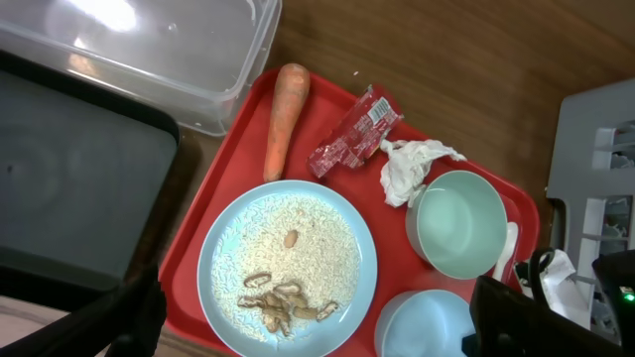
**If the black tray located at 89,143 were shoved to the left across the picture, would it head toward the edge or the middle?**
The edge.

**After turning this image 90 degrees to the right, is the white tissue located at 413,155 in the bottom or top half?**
Bottom.

